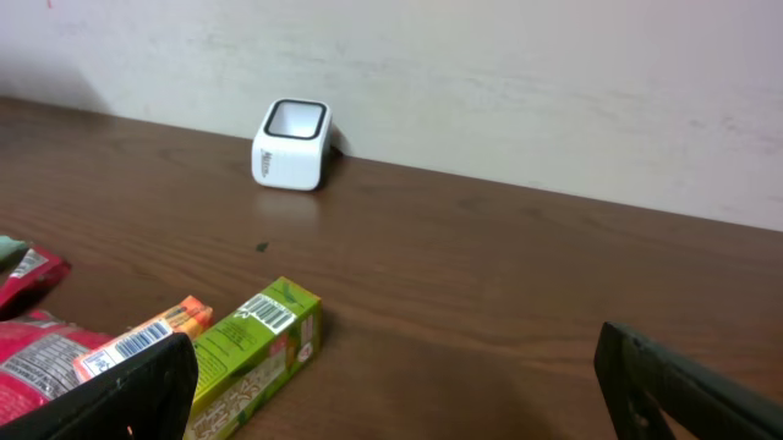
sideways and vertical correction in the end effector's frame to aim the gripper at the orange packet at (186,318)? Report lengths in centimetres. Left by 12.4cm and down by 8.5cm
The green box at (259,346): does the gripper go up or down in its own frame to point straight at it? Down
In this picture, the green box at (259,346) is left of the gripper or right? Left
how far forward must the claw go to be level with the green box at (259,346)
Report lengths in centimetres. 10.4cm
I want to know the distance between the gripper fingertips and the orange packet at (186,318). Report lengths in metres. 0.194m
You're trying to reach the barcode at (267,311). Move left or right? Left
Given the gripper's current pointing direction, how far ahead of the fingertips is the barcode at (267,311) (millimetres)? 131mm
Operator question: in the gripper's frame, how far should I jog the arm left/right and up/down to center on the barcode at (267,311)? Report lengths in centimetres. Left by 7.7cm and down by 8.6cm
